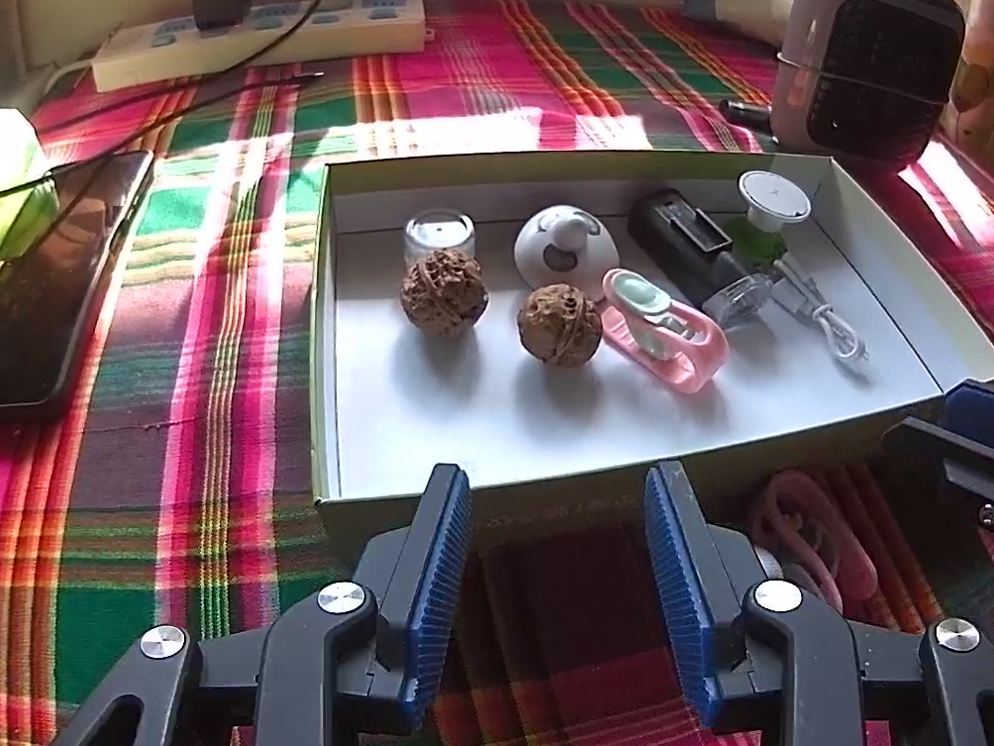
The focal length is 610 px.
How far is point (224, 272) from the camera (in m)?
0.22
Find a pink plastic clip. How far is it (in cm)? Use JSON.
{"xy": [663, 333], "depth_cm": 19.9}
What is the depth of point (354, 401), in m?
0.19
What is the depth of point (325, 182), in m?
0.21
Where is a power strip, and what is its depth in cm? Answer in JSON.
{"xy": [371, 24], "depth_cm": 37.0}
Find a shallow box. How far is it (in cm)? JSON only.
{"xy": [553, 449], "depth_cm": 18.6}
